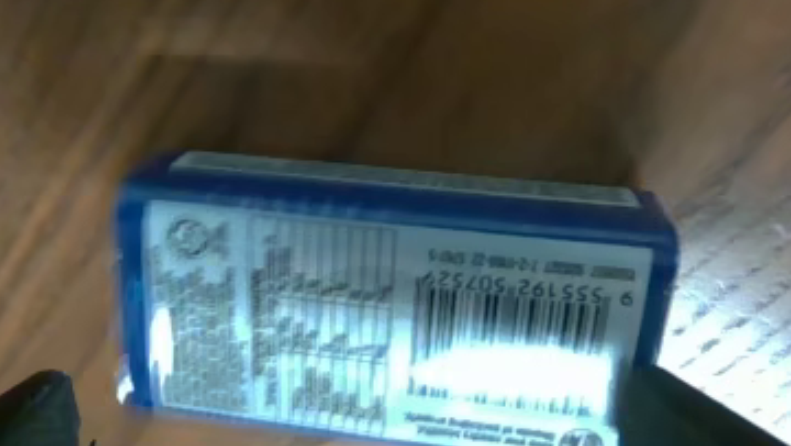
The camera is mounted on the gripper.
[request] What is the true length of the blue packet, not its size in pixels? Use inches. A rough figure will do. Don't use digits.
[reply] Three inches.
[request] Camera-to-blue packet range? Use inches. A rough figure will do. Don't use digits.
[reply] Four inches.
